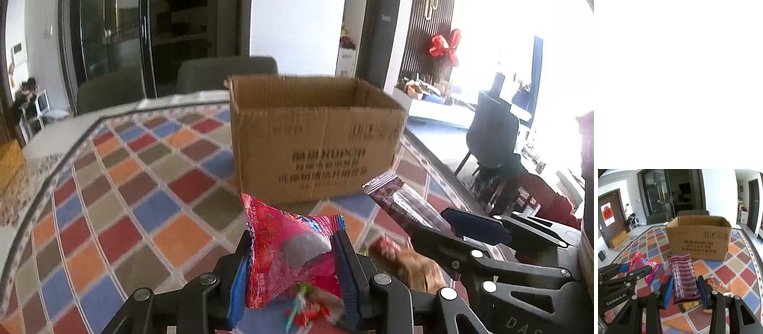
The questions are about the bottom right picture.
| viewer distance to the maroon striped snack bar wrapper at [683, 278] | 114 mm. |
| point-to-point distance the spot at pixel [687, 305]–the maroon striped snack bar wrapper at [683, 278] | 126 mm. |
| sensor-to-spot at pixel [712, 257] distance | 293 mm. |
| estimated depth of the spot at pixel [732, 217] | 1135 mm. |
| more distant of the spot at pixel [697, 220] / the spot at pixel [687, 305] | The spot at pixel [697, 220]. |
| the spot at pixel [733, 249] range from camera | 338 mm. |
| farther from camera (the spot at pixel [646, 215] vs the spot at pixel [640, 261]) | The spot at pixel [646, 215]. |
